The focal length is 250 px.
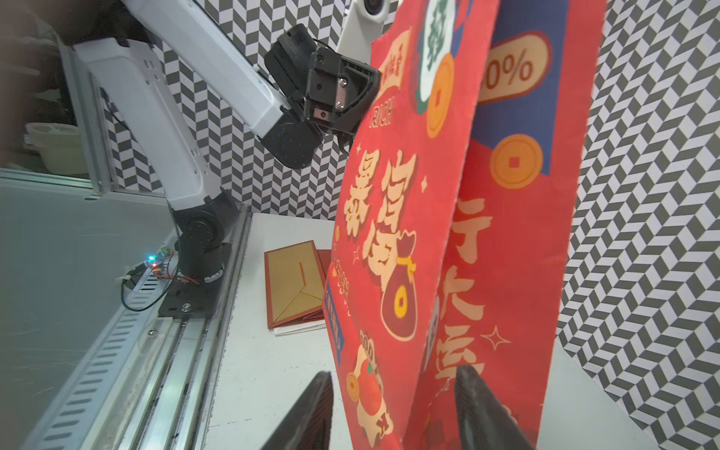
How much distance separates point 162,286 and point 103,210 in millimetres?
271

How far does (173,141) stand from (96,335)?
258mm

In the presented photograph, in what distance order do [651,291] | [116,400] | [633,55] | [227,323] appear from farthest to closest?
[633,55]
[651,291]
[227,323]
[116,400]

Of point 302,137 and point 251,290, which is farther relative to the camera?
point 251,290

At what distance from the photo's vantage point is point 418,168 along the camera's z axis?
10.5 cm

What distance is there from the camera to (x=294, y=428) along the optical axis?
2.60 inches

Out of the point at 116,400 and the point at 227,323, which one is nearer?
the point at 116,400

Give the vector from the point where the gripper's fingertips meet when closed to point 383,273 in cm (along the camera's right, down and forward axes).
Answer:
(-0.1, -3.4, 2.6)

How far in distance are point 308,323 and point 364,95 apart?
34.5 centimetres

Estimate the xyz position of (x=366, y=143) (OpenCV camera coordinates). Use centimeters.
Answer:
(-0.7, -6.7, 19.8)

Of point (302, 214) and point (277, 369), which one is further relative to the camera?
point (302, 214)

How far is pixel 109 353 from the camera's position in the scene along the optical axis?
1.040 ft

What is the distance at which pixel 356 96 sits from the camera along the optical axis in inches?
10.25

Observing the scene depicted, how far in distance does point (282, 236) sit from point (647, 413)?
2.639 ft

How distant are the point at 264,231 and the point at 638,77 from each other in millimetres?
864

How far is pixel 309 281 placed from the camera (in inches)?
18.64

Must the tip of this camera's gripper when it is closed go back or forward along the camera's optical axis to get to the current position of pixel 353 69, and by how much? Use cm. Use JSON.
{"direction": "forward", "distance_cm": 15.6}

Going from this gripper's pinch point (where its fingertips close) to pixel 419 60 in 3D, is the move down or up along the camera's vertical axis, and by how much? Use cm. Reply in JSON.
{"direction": "up", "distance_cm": 13.0}

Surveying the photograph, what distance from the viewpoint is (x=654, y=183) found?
1.543ft

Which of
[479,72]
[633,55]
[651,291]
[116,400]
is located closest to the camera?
[479,72]

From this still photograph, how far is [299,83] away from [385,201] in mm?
243

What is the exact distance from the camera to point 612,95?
539 millimetres

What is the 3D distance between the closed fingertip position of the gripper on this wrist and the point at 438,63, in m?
0.118

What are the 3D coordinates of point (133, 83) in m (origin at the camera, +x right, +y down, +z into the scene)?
(-0.290, -0.168, 0.301)

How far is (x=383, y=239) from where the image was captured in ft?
0.420

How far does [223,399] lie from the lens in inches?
12.29

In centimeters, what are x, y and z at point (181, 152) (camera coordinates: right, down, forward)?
(-27.0, -10.6, 34.8)
